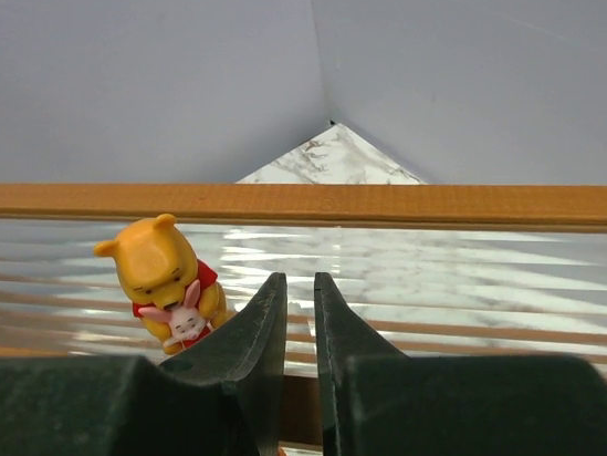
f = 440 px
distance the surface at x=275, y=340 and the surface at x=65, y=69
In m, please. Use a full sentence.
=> Between the surface at x=275, y=340 and the surface at x=65, y=69, the distance is 0.463 meters.
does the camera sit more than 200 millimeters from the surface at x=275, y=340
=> nope
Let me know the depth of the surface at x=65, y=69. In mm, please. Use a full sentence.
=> The camera is separated from the surface at x=65, y=69 by 456 millimeters.
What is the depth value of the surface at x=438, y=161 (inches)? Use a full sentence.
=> The z-distance from the camera to the surface at x=438, y=161 is 21.1 inches.
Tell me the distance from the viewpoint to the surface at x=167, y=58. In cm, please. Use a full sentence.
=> Looking through the camera, the surface at x=167, y=58 is about 51.0 centimeters away.
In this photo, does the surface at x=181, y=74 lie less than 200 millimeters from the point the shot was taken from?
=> nope
